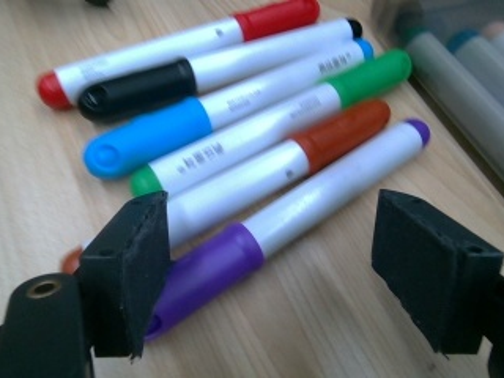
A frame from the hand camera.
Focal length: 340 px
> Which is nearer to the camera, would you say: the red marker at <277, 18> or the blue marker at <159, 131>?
The blue marker, I think.
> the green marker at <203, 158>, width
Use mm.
Around 14 millimeters across.
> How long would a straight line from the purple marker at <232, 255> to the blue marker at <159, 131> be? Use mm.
I'd say 53 millimeters.
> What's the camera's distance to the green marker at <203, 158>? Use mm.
121 millimeters.
